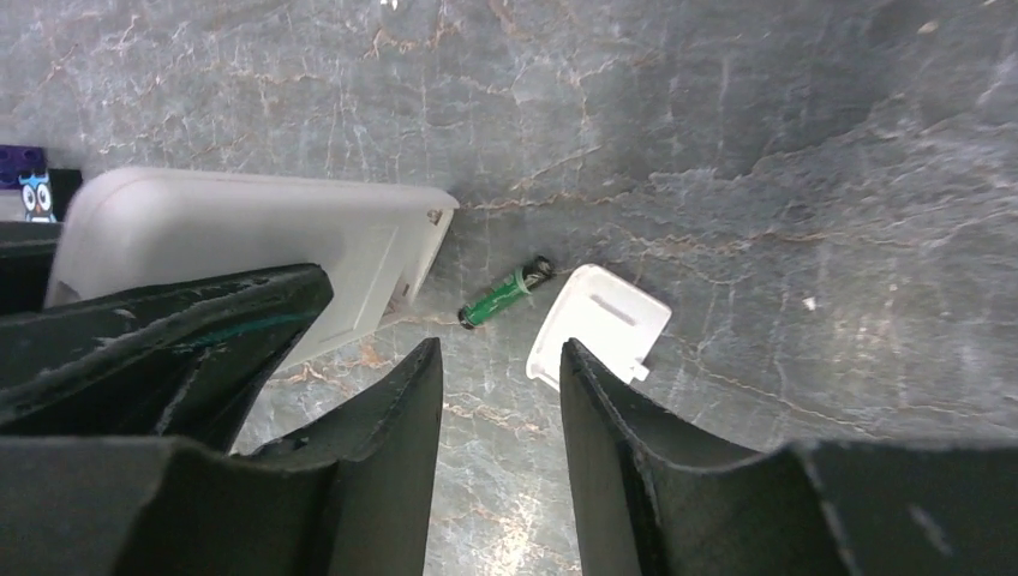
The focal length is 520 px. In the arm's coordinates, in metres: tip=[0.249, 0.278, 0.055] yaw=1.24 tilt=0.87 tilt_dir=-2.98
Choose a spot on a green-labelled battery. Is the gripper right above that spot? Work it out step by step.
Green-labelled battery: pixel (536, 273)
Going straight down, the gripper lands at: (560, 320)
Offset right in the image ≈ -0.012 m
Offset up in the image ≈ 0.016 m
Image right, in the arm's axes = (cos(yaw), sin(yaw)) = (cos(1.24), sin(1.24)) = (0.325, 0.946)
Image up, in the arm's axes = (-sin(yaw), cos(yaw)) = (-0.946, 0.325)
Move = offset right × image right + offset up × image up = -0.012 × (0.325, 0.946) + 0.016 × (-0.946, 0.325) = (-0.019, -0.006) m
Goal = tip + move = (0.249, 0.278) + (-0.019, -0.006) = (0.230, 0.272) m
Length of the move = √((-0.019)² + (-0.006)²) = 0.01992 m
Lined up (within 0.02 m)? 0.01992 < 0.02, so yes
